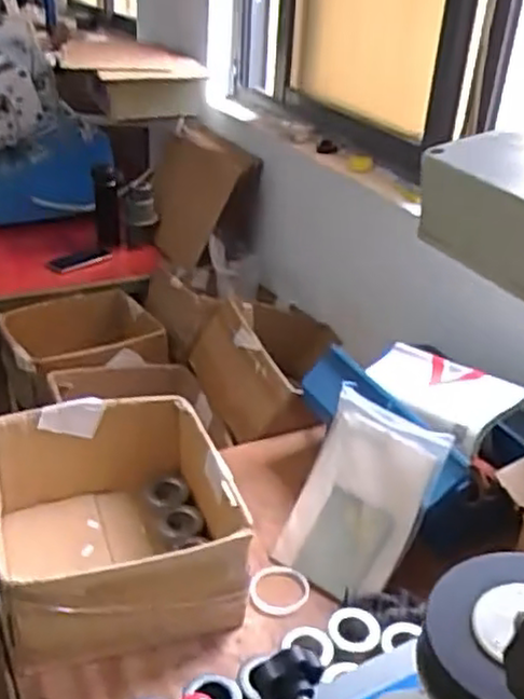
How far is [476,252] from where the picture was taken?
260 mm

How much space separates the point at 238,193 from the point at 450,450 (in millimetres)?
1010

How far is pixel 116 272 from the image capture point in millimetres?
1851

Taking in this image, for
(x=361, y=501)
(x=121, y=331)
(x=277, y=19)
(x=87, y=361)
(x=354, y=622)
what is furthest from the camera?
(x=277, y=19)

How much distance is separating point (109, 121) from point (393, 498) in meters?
1.34

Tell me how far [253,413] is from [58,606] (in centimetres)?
58.7

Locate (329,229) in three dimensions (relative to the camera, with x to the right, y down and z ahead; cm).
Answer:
(13.8, -24.4, 156.8)

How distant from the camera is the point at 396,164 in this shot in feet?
4.87

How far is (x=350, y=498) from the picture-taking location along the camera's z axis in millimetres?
1089

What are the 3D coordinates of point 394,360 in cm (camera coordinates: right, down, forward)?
(22.4, 2.2, 128.1)

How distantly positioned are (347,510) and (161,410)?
0.32 metres

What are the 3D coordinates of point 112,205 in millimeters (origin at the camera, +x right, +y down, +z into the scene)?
(-385, -366, 1938)

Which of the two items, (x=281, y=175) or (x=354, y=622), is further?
(x=281, y=175)

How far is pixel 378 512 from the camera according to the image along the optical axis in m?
1.06

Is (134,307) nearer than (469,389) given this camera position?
No

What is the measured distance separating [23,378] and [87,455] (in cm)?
41.5

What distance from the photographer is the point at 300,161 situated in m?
1.66

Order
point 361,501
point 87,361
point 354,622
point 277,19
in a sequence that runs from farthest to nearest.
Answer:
point 277,19 → point 87,361 → point 361,501 → point 354,622

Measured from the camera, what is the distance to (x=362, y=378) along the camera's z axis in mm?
1181

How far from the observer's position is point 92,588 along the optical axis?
33.01 inches

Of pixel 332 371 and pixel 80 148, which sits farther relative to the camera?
pixel 80 148

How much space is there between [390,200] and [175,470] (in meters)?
0.64

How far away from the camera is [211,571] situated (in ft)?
2.91
